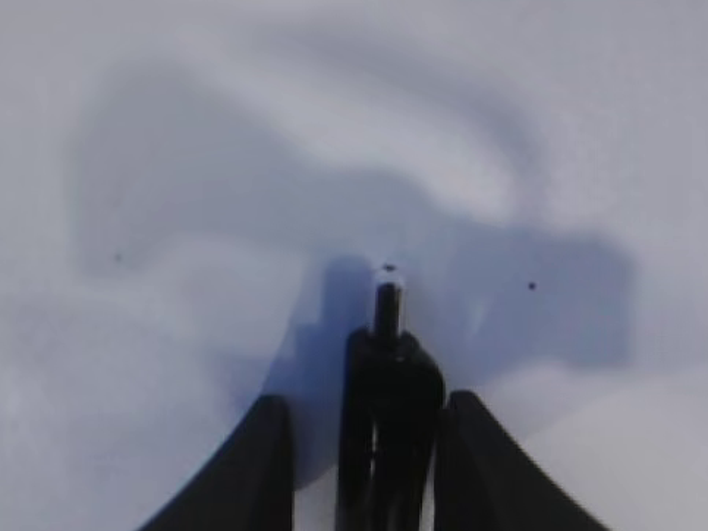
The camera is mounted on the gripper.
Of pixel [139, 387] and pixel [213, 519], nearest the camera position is pixel [213, 519].
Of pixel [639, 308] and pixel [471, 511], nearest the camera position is pixel [471, 511].
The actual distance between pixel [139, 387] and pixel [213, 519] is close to 1.6 inches.
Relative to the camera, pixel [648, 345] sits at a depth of 4.7 inches.
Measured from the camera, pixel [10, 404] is 4.5 inches away.
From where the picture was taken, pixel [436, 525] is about 4.6 inches away.
